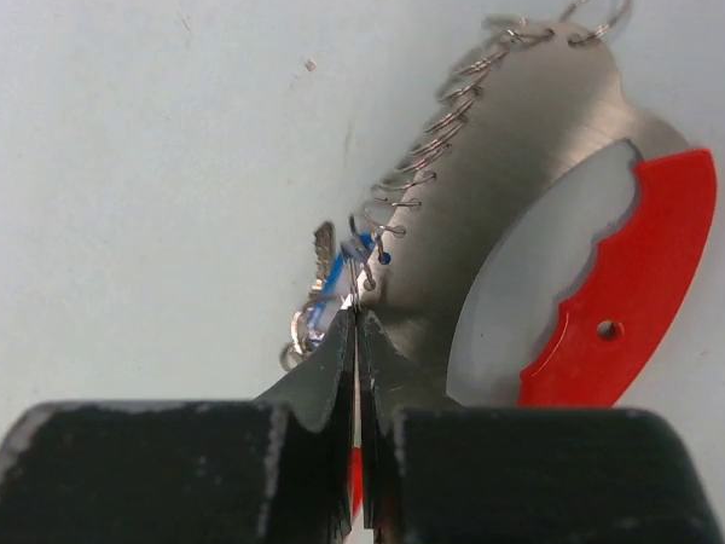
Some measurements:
What's the z-distance of point 307,13 from the camera in cm?
Answer: 18.8 cm
Is point 27,266 less than 18 cm away from where the picture was taken?
Answer: no
Give me the range from the camera to point 76,354. In cm, please.
Answer: 23.2 cm
Tell me the distance from the viewpoint to point 477,255. In cm, please.
Answer: 16.3 cm
How far is it from point 618,174 over to point 477,255 in cm?
Answer: 5.0 cm
Report the depth value at point 618,174. In cm, please.
Answer: 14.7 cm
